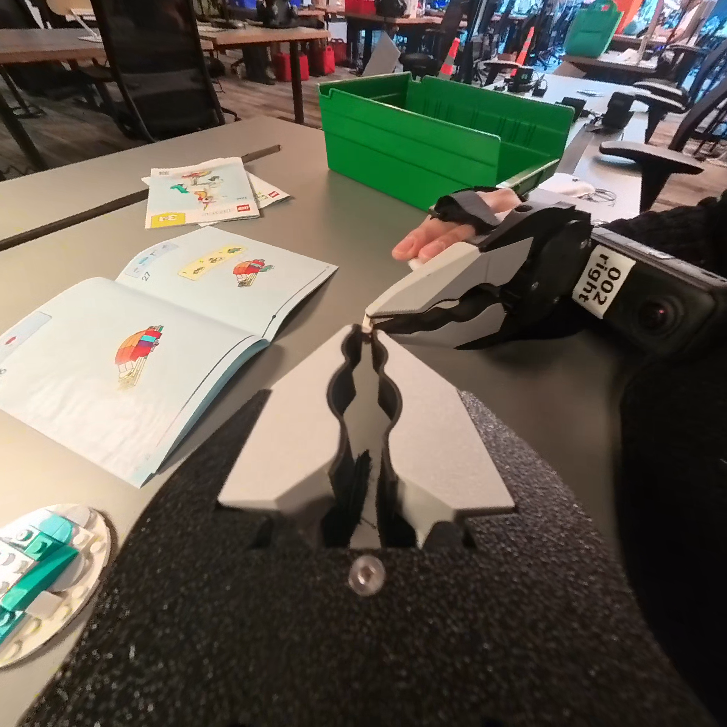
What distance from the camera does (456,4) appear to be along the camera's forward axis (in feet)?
10.68

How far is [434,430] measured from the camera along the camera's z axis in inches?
3.22

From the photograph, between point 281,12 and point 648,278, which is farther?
point 281,12

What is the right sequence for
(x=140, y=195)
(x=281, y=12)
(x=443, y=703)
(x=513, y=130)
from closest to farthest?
1. (x=443, y=703)
2. (x=140, y=195)
3. (x=513, y=130)
4. (x=281, y=12)

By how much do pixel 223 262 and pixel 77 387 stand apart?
15.9cm

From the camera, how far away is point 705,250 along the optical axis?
229mm

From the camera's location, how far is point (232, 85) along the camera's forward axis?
4.16m

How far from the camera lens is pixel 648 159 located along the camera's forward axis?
807 mm

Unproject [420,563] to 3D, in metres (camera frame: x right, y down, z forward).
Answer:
(0.010, 0.034, 0.051)

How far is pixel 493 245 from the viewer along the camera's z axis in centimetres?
15.6

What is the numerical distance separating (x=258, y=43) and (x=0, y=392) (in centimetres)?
308.1

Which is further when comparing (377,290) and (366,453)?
(377,290)

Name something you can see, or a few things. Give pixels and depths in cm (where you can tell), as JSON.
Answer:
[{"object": "tiny white brick", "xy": [366, 323]}, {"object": "green bin", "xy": [432, 145], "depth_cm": 35.0}, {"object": "open booklet", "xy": [138, 354], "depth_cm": 21.6}, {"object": "grey table", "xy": [354, 204], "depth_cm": 41.8}]

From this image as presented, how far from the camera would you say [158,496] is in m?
0.07

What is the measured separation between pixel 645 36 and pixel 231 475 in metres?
4.21

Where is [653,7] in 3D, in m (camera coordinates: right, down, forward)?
(2.946, -3.615, 3.096)

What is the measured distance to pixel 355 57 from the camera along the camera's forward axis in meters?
4.89

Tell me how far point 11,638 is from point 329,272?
11.77 inches
